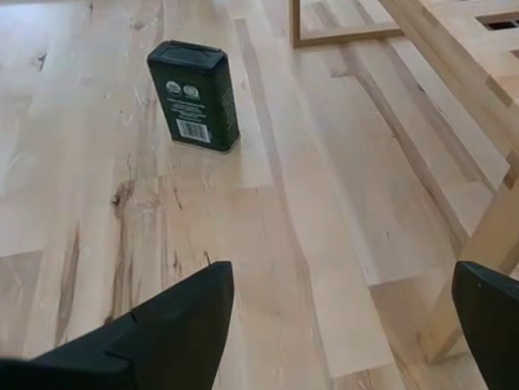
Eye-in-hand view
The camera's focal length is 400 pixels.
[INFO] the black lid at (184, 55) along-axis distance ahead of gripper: 24.2 centimeters
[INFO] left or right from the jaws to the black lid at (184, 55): left
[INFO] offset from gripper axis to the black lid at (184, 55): left by 10.7 centimeters, then up by 6.3 centimeters
